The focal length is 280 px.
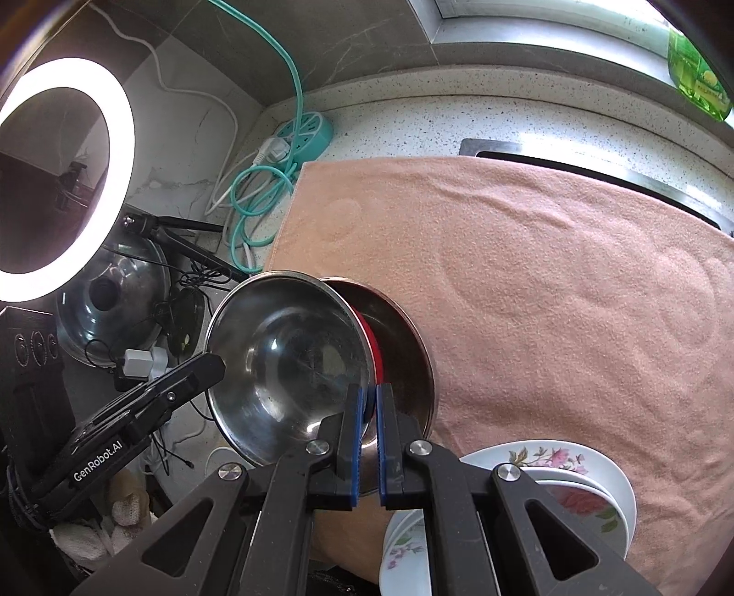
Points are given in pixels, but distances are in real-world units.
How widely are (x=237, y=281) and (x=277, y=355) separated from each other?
0.788 ft

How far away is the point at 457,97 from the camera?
28.8 cm

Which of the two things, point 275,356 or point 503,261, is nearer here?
point 275,356

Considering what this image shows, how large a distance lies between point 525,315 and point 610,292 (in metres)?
0.075

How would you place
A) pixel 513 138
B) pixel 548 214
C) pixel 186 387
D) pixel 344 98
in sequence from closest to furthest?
pixel 186 387 → pixel 548 214 → pixel 513 138 → pixel 344 98

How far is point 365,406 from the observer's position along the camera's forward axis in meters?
0.120

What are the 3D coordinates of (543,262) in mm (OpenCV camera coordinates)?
(135, -44, 185)

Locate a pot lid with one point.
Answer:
(114,302)

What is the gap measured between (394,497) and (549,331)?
171 millimetres

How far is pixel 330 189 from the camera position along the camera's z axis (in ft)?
0.973

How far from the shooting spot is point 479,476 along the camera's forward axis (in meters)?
0.068

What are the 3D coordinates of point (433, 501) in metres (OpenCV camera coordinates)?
(0.016, 0.044, 0.057)

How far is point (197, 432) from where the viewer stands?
38.8 centimetres

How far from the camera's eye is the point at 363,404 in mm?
114

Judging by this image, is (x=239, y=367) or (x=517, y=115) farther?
(x=517, y=115)

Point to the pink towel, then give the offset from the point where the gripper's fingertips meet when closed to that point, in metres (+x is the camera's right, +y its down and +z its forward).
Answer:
(550,274), offset (0.137, -0.070, 0.052)

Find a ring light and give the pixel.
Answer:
(63,179)

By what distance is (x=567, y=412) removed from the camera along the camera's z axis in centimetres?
15.7

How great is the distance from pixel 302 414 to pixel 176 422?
17.26 inches

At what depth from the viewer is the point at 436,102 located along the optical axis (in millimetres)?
301
